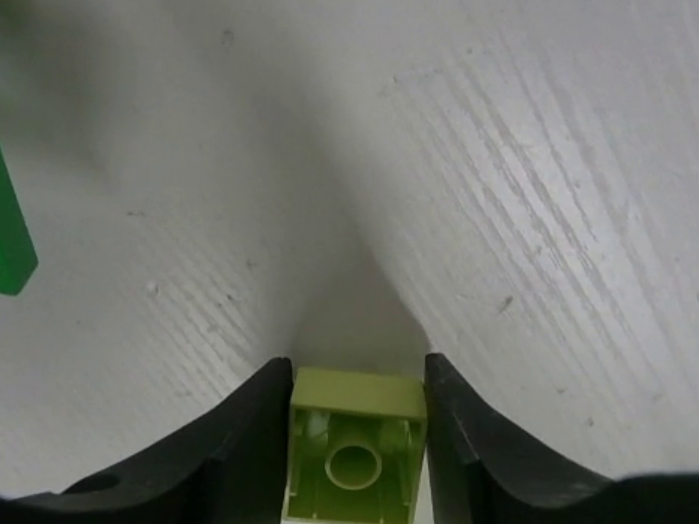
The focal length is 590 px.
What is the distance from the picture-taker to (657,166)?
0.139 m

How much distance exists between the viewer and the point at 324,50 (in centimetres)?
13.2

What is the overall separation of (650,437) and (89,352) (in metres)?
0.155

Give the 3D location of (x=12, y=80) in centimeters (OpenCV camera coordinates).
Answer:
(-7.4, -4.0, 13.5)

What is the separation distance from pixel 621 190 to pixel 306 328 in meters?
0.085

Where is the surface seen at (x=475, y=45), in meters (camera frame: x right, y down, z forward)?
(0.028, -0.048, 0.131)

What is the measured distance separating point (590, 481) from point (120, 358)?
12.3 centimetres

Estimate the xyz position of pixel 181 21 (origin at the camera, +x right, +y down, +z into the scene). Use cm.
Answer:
(-3.6, -5.1, 13.1)

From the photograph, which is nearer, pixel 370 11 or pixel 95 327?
pixel 370 11

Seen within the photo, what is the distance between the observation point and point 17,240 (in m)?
0.113

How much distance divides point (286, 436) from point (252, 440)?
3.3 cm

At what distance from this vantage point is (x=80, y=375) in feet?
0.512

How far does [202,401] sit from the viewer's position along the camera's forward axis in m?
0.158

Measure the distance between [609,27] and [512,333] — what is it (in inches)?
2.96

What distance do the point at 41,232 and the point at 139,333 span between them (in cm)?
3.3

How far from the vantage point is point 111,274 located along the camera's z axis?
0.486ft

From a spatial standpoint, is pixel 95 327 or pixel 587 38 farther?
pixel 95 327

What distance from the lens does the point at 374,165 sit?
5.49 inches

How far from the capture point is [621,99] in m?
0.134

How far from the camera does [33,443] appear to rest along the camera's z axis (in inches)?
6.39
